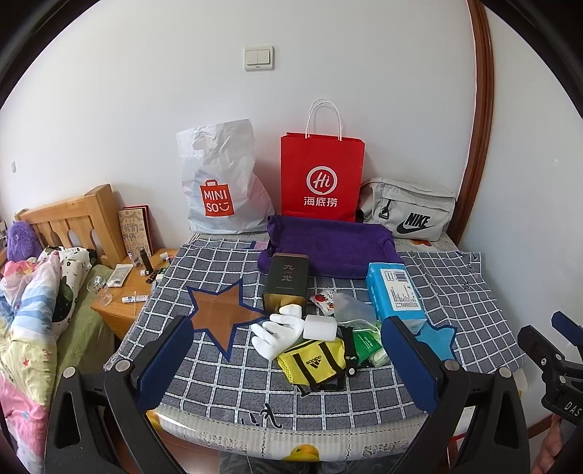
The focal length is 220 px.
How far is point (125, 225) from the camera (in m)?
0.772
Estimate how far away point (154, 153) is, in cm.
65.2
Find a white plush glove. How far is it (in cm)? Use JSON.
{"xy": [274, 336], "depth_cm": 34.5}
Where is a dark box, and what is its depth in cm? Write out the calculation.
Position in the image: (286, 287)
Opposite edges: (267, 282), (307, 285)
Size in the image = √((307 - 267)² + (285 - 282)²) = 40 px
Actual size ≈ 7.5 cm
Distance from the camera = focal length × actual size / size in the image = 220 × 7.5 / 40 = 41.2 cm
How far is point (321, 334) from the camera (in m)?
0.318
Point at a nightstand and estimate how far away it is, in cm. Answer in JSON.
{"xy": [118, 315], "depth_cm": 58.2}
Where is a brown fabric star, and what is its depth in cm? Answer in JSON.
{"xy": [217, 315], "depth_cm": 41.5}
